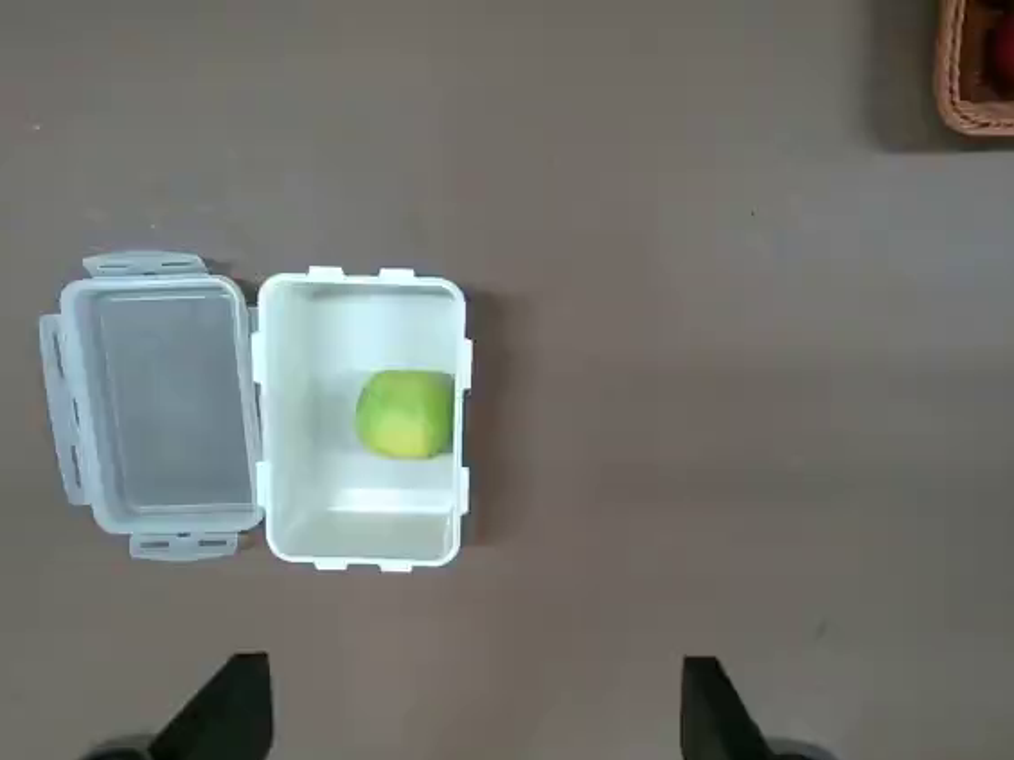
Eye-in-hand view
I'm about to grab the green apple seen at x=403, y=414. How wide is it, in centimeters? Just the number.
7.4
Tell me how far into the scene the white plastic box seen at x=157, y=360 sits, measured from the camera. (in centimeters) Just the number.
60.9
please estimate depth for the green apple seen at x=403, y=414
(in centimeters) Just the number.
53.4
